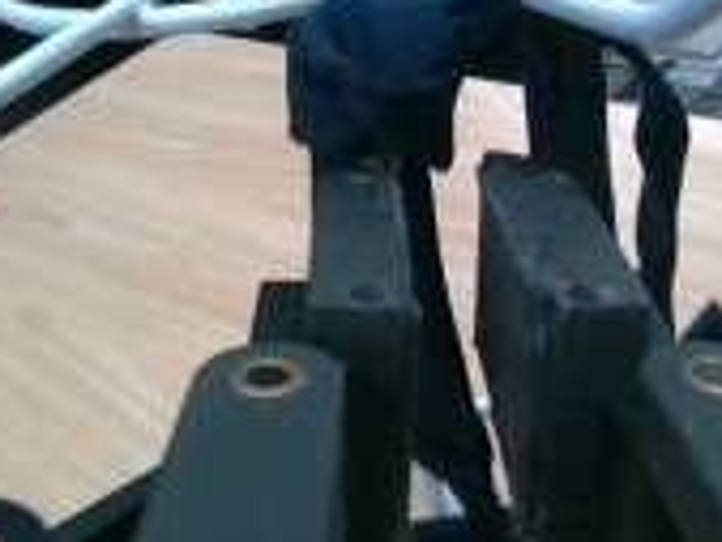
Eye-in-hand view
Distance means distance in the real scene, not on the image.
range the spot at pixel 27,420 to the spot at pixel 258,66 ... 0.278m
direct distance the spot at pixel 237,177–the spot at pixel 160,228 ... 0.048m
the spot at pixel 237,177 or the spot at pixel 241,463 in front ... the spot at pixel 241,463
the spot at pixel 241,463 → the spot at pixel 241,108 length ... 0.478m
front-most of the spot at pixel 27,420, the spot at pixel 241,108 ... the spot at pixel 27,420
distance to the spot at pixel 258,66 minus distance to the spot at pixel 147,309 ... 0.160m
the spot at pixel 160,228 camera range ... 0.450m
